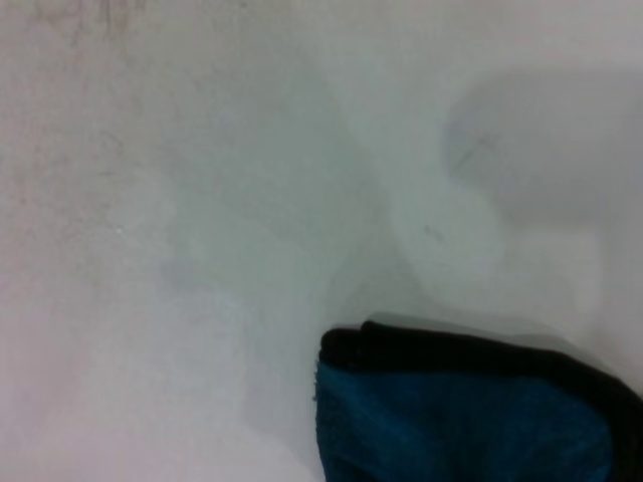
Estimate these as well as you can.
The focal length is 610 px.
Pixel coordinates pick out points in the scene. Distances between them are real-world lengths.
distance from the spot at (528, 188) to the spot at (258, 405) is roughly 12.3 cm
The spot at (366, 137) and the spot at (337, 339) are 7.3 cm apart.
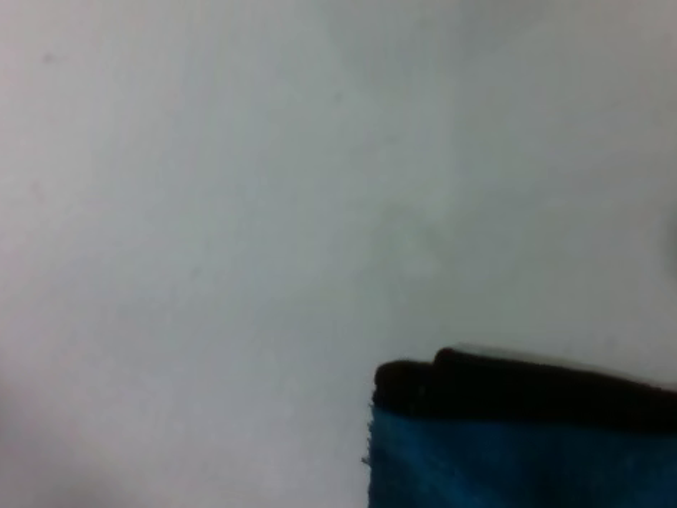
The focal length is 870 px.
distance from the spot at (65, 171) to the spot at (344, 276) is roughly 9.2 cm
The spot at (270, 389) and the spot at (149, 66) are 9.9 cm apart.
